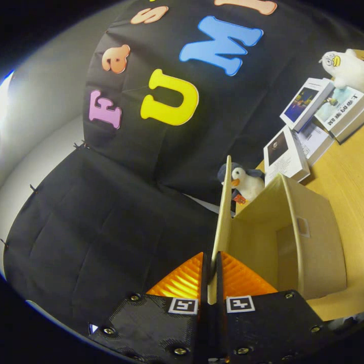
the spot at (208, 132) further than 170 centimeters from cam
No

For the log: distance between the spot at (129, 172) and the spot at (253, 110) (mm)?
That's roughly 888 millimeters.

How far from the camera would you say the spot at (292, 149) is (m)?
About 0.417 meters from the camera.

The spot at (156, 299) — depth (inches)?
I'd say 2.5 inches.

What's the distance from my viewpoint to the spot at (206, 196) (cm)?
I'd say 117.2 centimeters.

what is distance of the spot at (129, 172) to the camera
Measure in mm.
The depth is 1120 millimeters.

